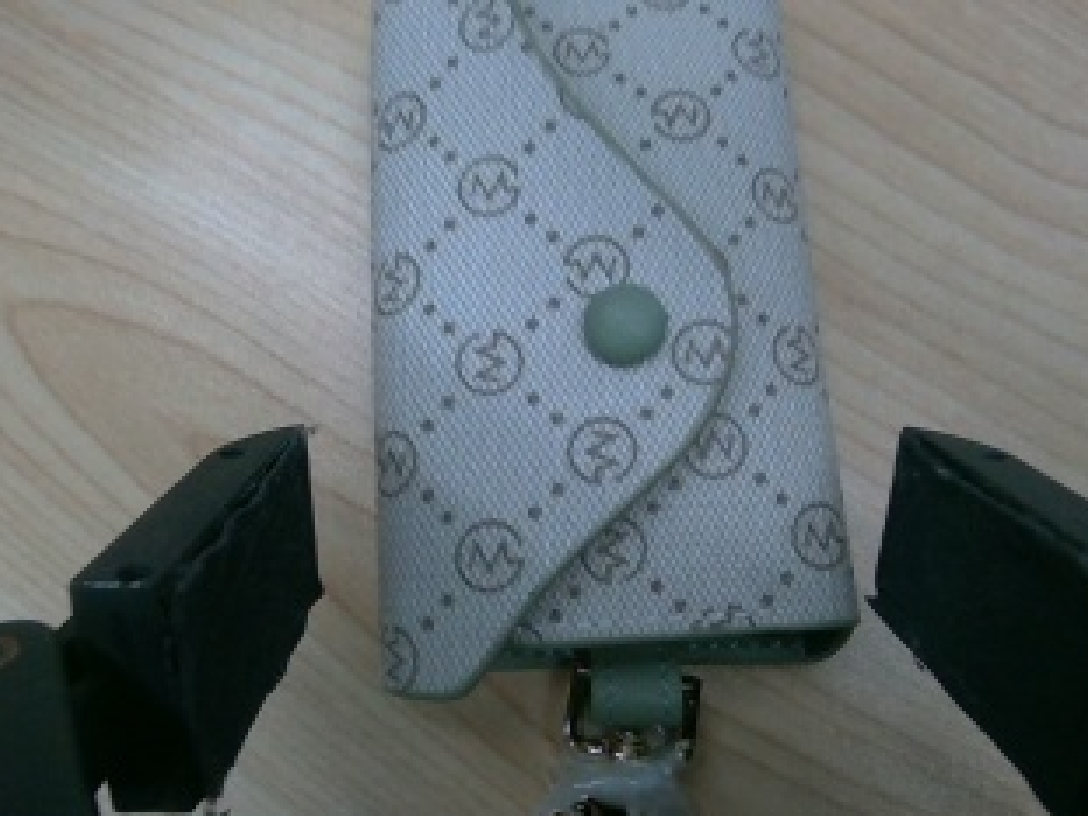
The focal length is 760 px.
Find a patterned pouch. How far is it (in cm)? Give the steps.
Location: (603, 334)
Endpoints: (375, 349), (815, 337)
Size in the image = sqrt((815 - 375)^2 + (349 - 337)^2) = 440 px
Physical size ≈ 5.9 cm
Depth = focal length * physical size / size in the image = 760 * 5.9 / 440 = 10.2 cm
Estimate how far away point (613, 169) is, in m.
0.100
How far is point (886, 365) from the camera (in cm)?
12.3
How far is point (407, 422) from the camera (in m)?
0.096
